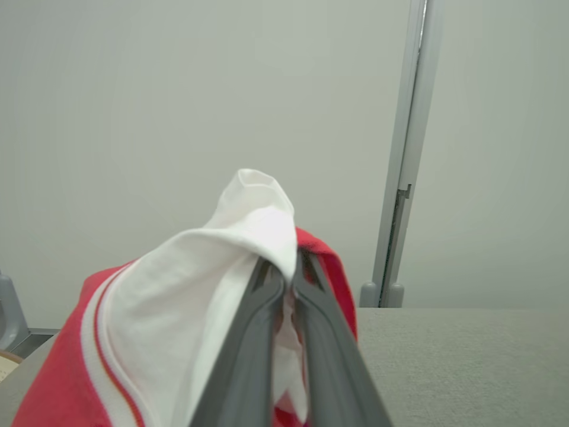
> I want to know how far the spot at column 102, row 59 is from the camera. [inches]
24.0 inches
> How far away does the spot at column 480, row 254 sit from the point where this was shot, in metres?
0.725 metres
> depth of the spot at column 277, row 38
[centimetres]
60.1 centimetres
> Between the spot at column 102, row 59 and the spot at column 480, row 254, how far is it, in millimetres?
992 millimetres
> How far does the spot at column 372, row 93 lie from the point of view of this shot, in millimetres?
628 millimetres
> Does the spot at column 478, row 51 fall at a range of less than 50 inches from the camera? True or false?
true
